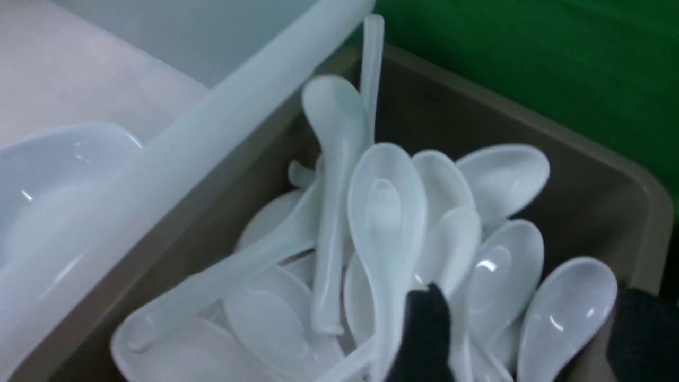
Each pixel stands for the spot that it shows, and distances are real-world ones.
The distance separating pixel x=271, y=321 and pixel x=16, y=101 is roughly 30 cm.
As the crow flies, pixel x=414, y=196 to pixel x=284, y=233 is 7 cm.
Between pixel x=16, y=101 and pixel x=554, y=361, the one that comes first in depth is pixel x=554, y=361.
